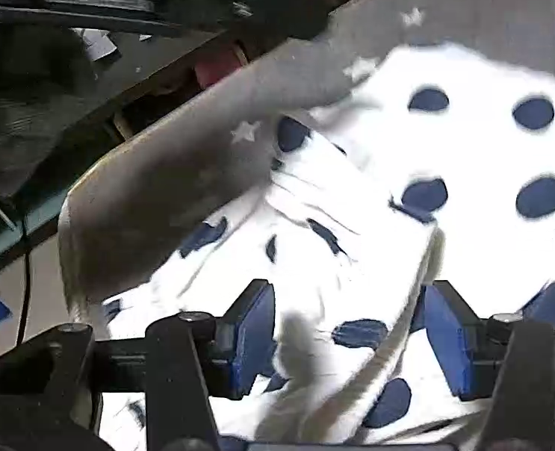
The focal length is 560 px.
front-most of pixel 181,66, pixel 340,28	pixel 340,28
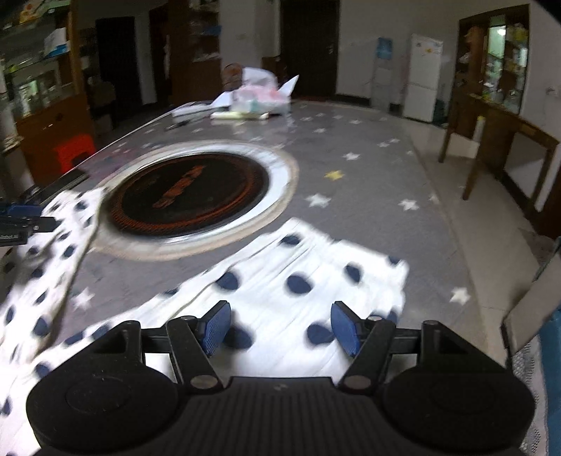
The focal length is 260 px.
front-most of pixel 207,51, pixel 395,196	pixel 395,196
